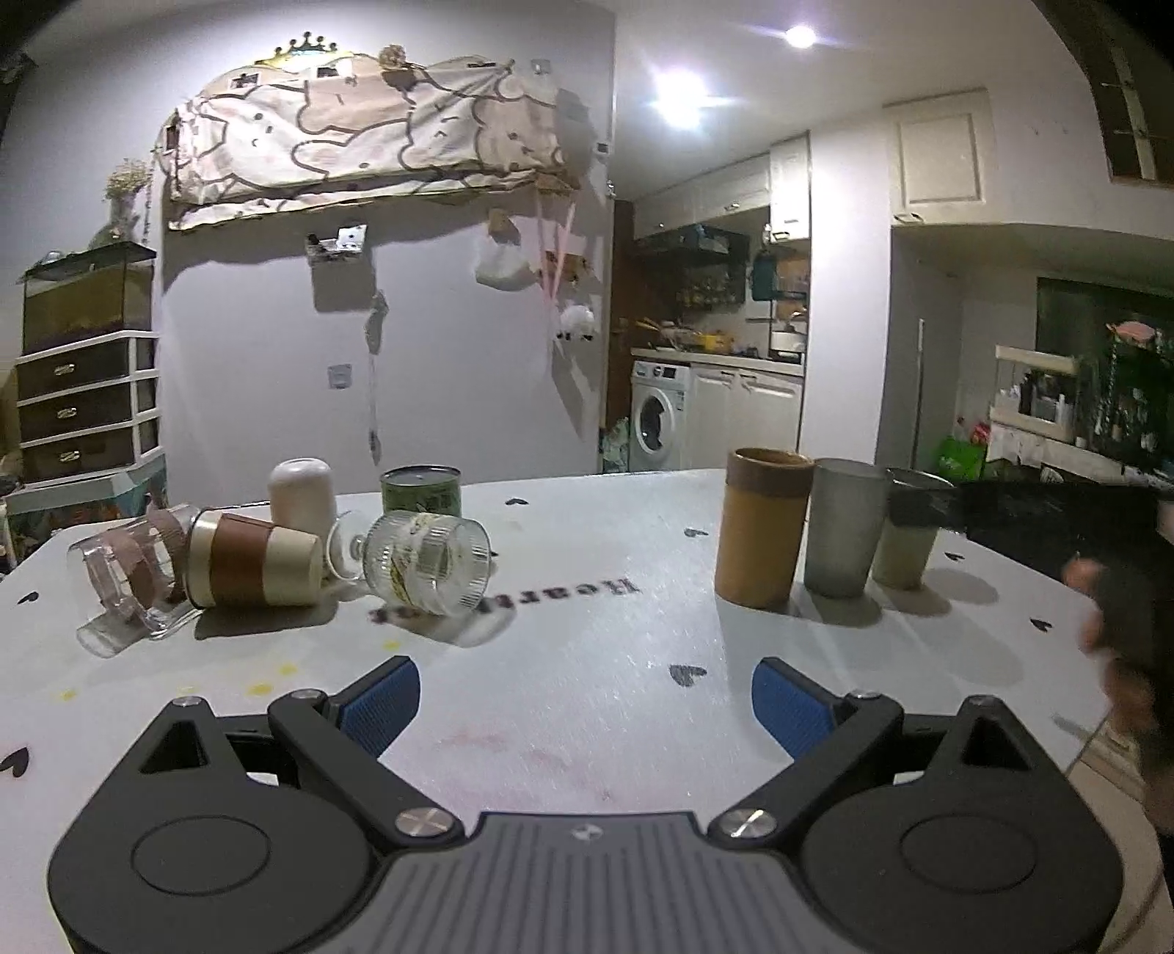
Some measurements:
1. depth of the cup at 768,485
Answer in cm. Number only.
39.6
2. What size is the cup at 768,485 along its longest edge? Answer in cm. Number only.
13.4
3. What's the straight distance from the cup at 768,485 over to the green tin can at 422,488? Answer in cm. Number only.
27.9
